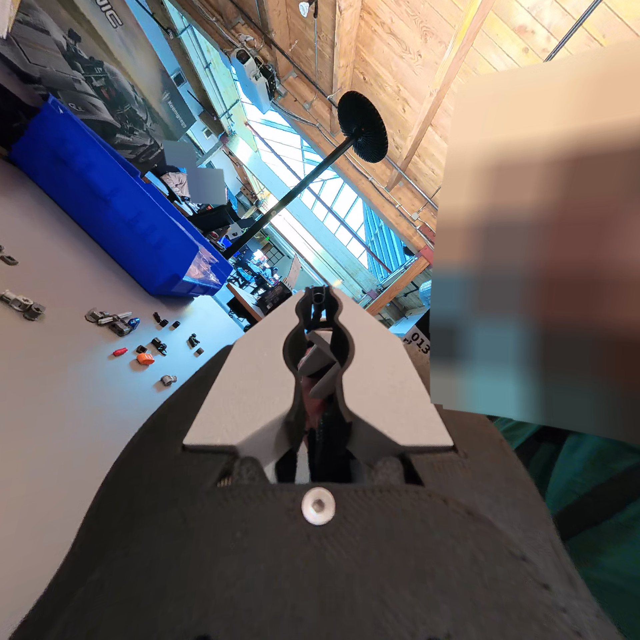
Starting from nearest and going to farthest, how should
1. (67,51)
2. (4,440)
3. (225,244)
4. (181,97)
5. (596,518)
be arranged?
(4,440) → (596,518) → (67,51) → (181,97) → (225,244)

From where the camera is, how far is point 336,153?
1.60 meters

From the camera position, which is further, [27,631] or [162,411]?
[162,411]

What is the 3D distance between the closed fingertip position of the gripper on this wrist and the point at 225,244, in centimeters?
407.1

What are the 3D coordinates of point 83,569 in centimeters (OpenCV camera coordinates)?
(-4.0, 4.2, 4.5)

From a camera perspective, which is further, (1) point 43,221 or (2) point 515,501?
(1) point 43,221

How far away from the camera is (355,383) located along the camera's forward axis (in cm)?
7.9

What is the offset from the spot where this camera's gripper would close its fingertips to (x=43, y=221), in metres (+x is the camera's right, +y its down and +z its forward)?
(-0.321, -0.098, 0.159)

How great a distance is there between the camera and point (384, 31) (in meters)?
2.74

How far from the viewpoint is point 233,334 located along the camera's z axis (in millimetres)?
598

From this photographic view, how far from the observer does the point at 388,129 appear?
12.300ft

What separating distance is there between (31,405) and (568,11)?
3.13m

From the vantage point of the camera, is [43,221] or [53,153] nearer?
[43,221]

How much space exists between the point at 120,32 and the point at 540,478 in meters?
0.76

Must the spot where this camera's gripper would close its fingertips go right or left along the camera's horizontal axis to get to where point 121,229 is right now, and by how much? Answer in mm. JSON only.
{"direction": "left", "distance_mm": 283}

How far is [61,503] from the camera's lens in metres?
0.13

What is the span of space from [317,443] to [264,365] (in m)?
0.08

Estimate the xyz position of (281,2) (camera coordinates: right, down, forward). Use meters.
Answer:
(-0.489, -4.037, 3.411)

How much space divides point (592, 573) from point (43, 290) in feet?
1.51

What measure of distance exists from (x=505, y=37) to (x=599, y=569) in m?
3.25

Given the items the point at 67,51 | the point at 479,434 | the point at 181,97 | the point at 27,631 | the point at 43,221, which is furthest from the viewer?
the point at 181,97

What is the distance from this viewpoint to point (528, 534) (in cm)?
4.9

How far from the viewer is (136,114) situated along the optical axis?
483 millimetres

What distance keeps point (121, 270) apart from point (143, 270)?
0.03m

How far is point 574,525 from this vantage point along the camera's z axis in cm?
20.3

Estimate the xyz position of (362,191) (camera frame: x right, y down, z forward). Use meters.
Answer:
(0.679, -2.065, 4.327)

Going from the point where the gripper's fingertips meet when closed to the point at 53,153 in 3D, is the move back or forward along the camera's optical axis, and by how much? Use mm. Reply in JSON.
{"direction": "forward", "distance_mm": 216}
